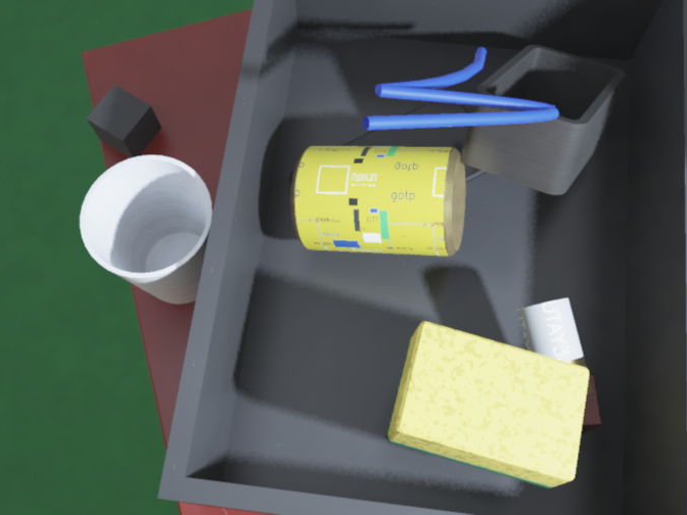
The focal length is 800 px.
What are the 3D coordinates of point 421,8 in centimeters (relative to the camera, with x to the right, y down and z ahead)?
(6.1, -19.5, 62.8)

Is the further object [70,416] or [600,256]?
[70,416]

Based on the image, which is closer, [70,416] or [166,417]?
[166,417]

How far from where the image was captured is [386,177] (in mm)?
526

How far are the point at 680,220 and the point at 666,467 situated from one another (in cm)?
15.0

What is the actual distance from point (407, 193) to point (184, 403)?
19.1 cm

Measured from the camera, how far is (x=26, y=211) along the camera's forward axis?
1653 mm

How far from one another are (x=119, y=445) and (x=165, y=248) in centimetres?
99.2

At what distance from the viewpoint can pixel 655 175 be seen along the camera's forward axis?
0.554 m

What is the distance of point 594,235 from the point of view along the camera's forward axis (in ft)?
1.998

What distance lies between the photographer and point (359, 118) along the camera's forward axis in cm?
64.6

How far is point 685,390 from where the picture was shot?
0.456 meters

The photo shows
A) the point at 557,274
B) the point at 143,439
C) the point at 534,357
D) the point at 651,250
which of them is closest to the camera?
the point at 534,357

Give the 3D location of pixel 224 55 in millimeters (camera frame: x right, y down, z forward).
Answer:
(-99, -169, 671)

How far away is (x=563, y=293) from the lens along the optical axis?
1.951 ft

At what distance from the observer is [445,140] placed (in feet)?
2.062

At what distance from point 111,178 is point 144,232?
2.94 inches
